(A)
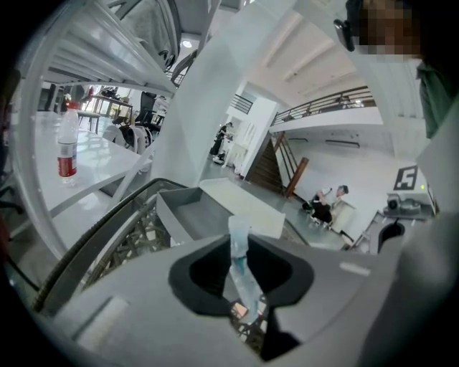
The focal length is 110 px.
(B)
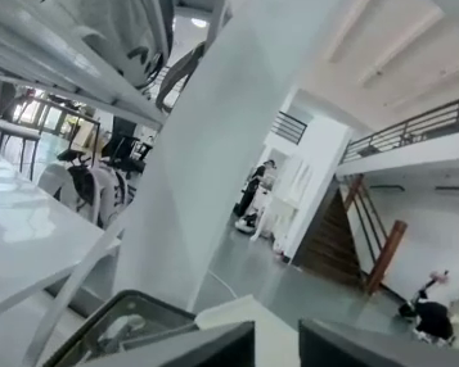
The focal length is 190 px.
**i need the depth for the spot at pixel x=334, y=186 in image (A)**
2.72 m

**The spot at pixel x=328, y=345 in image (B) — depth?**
0.05 m

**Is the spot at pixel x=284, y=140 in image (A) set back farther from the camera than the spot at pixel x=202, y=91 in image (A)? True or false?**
true

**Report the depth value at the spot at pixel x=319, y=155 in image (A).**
3.43 m

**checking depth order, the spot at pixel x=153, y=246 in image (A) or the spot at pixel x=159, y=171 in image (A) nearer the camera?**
the spot at pixel x=153, y=246 in image (A)

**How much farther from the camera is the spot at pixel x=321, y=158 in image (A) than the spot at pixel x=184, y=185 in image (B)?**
2.88 m

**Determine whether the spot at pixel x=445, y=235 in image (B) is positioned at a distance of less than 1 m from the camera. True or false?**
false

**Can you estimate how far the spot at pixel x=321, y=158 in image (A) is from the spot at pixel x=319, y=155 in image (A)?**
0.16 m

